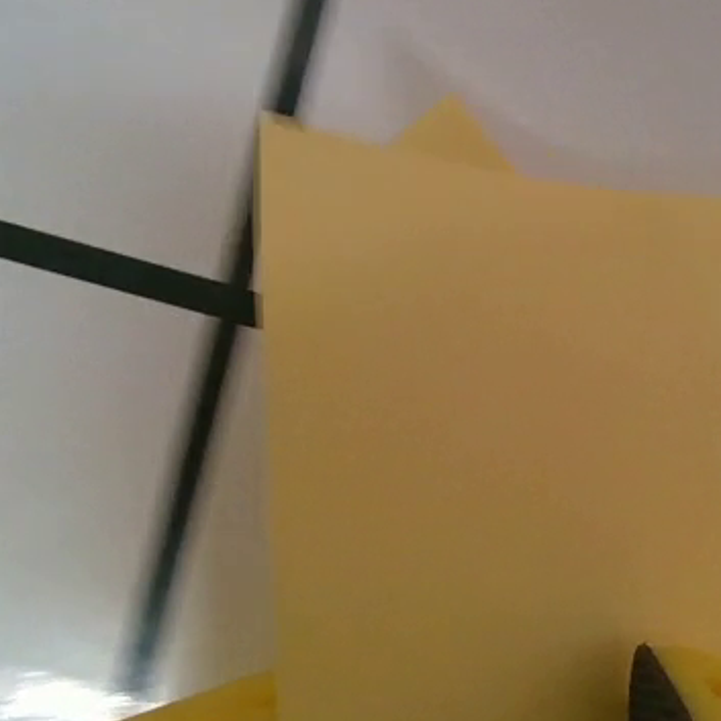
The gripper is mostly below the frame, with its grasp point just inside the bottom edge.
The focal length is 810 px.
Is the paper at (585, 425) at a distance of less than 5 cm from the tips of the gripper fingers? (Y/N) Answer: Y.
